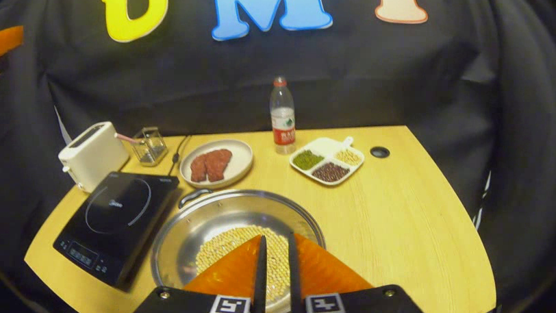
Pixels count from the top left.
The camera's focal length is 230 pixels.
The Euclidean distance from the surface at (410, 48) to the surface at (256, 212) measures 64 cm.
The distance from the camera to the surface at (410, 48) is 48 cm.
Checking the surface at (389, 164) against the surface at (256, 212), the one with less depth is the surface at (256, 212).
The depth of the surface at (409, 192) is 41 cm.
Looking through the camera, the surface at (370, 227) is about 37 cm away.
